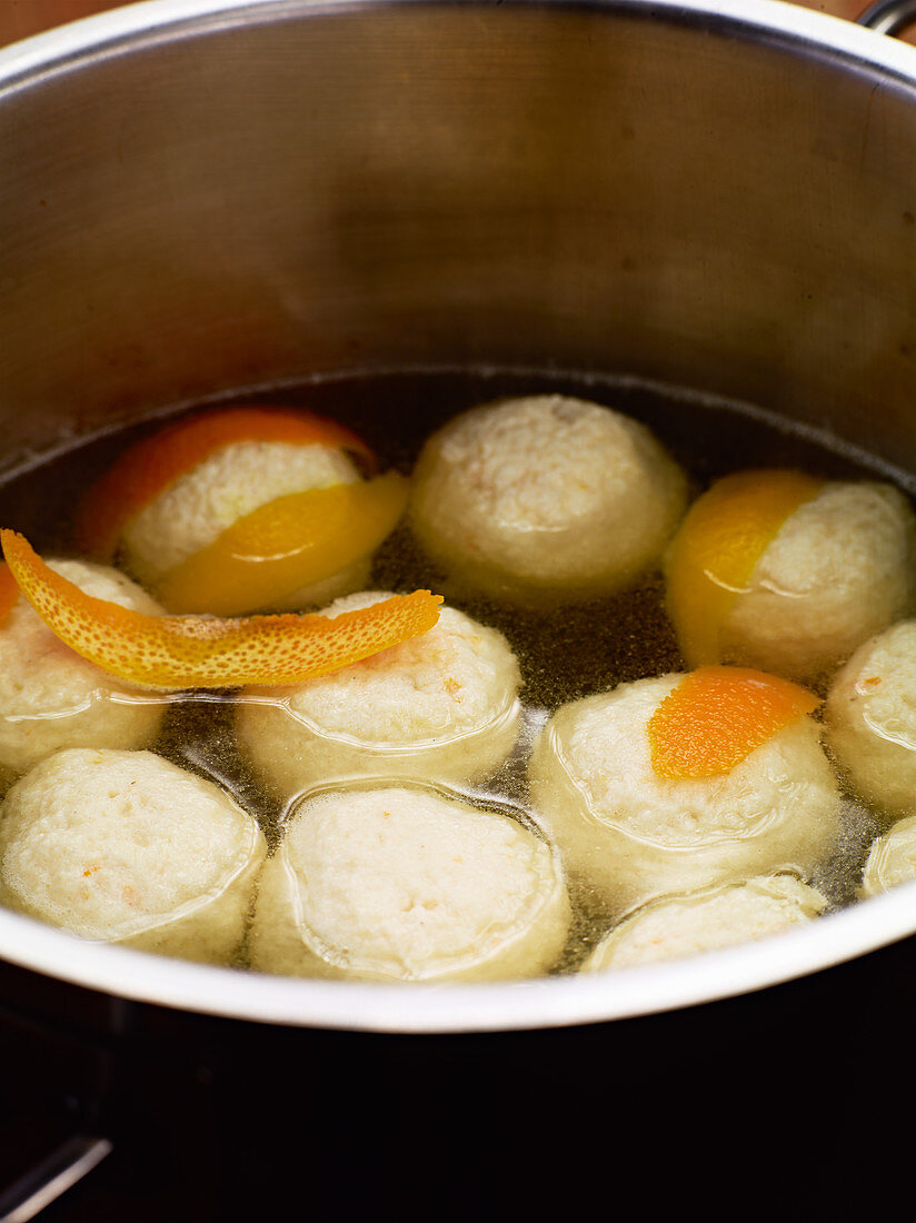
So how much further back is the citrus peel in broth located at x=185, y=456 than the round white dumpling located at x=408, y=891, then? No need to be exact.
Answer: About 0.07 metres.
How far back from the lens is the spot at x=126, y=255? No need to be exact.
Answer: About 0.36 metres.
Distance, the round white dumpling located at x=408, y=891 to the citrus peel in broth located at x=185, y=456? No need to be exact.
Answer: About 0.12 metres.
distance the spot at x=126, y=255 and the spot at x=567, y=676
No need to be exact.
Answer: About 0.13 metres.
